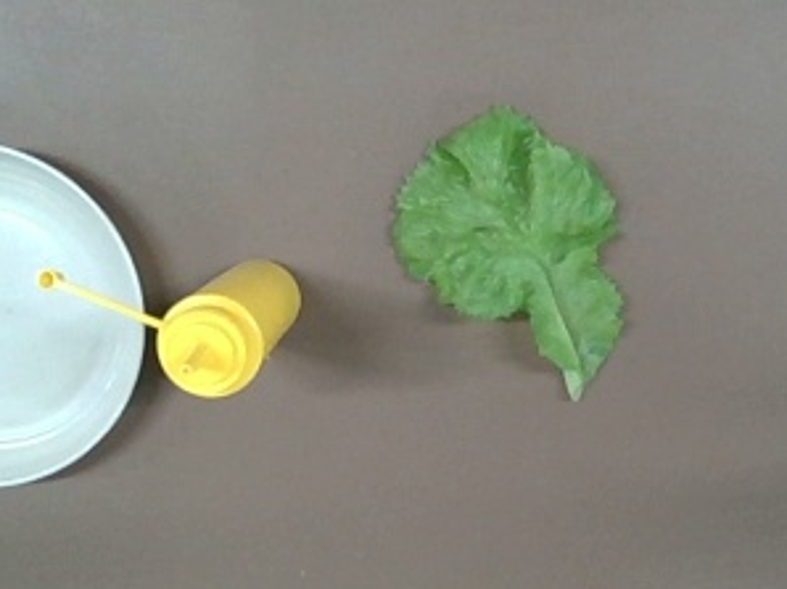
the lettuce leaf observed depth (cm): 57.3
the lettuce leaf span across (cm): 14.1
